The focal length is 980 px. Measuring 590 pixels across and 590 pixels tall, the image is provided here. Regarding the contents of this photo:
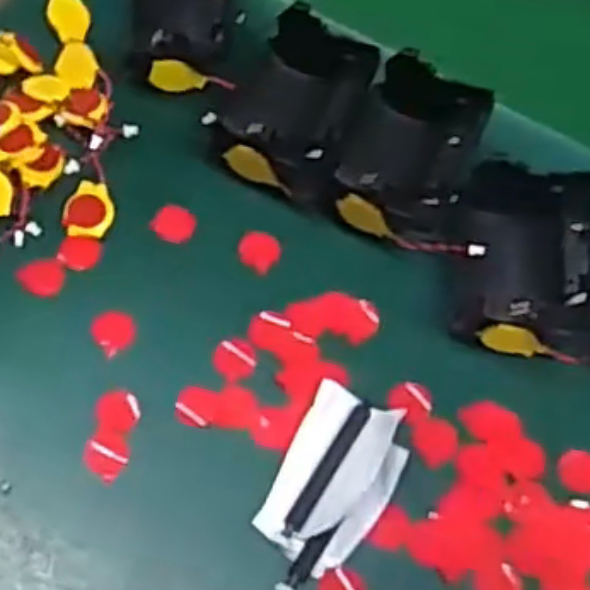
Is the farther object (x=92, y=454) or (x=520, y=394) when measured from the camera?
(x=520, y=394)

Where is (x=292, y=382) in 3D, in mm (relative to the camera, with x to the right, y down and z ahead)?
(-1, 33, 376)

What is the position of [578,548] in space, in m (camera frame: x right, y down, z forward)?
(0.099, 0.089, 0.370)

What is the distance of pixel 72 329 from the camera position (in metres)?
0.374

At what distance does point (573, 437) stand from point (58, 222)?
0.215m

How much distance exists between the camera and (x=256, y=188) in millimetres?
411

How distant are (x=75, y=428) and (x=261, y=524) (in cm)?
7.5

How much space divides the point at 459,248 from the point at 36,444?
0.183 metres

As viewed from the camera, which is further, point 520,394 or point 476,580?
point 520,394

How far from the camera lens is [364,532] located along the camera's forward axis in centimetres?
35.4

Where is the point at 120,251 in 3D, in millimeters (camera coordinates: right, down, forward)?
(-70, -17, 391)

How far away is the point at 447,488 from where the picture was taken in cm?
37.0

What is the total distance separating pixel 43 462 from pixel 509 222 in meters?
0.208

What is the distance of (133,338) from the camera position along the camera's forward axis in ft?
1.237

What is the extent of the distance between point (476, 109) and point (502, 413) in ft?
0.403

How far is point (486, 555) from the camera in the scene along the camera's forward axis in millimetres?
362

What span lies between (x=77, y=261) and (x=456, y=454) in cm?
16.2

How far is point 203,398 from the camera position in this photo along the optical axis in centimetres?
37.1

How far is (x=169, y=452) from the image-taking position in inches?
14.14

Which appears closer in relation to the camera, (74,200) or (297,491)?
(297,491)

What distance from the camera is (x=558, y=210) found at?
405 millimetres
